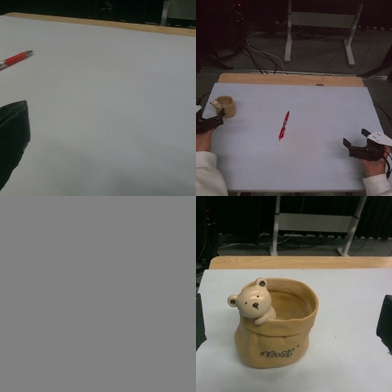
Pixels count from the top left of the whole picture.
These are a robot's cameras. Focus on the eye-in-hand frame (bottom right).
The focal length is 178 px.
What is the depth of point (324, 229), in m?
1.705
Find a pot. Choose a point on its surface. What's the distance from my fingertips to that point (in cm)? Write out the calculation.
Where the fingertips would meet: at (288, 305), depth: about 11.4 cm
Pot: at (278, 322), depth: about 15.3 cm
Forward = object depth - fingertip depth = 15.3 - 11.4 = 3.9 cm
Right of the fingertips: about -0.6 cm
Down from the fingertips: about 1.7 cm
Distance = sqrt(forward^2 + right^2 + down^2) = sqrt(3.9^2 + (-0.6)^2 + 1.7^2) = 4.3 cm
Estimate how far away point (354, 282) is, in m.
0.355
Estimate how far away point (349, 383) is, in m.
0.194
